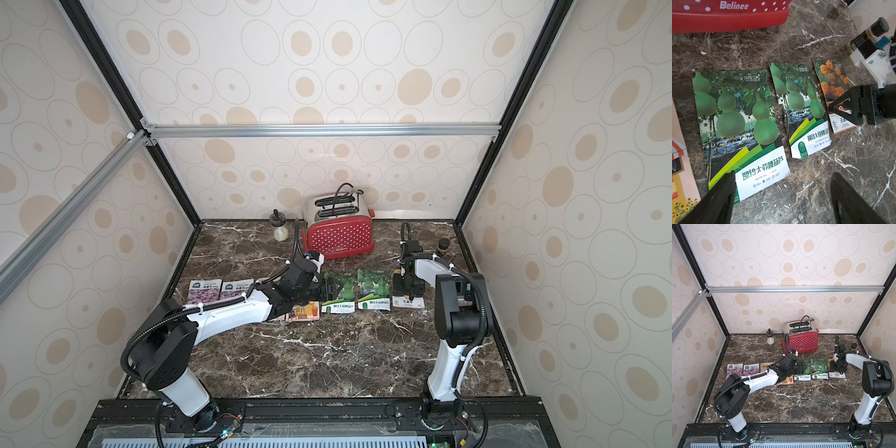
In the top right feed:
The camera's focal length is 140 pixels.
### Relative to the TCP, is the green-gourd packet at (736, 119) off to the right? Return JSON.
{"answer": false}

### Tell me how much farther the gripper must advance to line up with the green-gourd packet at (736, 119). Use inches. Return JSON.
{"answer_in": 4.3}

